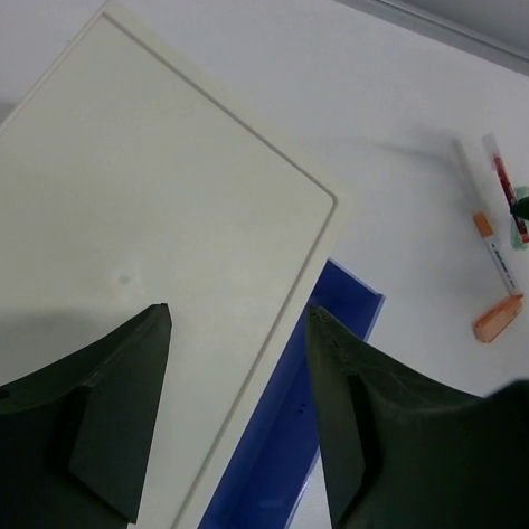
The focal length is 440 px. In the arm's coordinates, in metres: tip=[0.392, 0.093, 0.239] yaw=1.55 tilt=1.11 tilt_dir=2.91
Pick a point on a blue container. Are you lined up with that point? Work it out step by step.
Blue container: at (257, 494)
Spot straight below the gripper: (183, 326)
Offset right in the picture ≈ 0.100 m
Offset up in the picture ≈ -0.128 m
Picture right, in the arm's axes = (cos(yaw), sin(yaw)) = (cos(1.55), sin(1.55)) = (0.021, 1.000)
Picture up, in the arm's axes = (-sin(yaw), cos(yaw)) = (-1.000, 0.021)
Move = offset right × picture right + offset up × picture up = 0.100 × (0.021, 1.000) + (-0.128) × (-1.000, 0.021) = (0.130, 0.097) m
Goal = tip + move = (0.392, 0.093) + (0.130, 0.097) = (0.522, 0.190) m
Distance to move = √(0.130² + 0.097²) = 0.162 m
Lined up (within 0.02 m)? 0.162 ≥ 0.02, so no
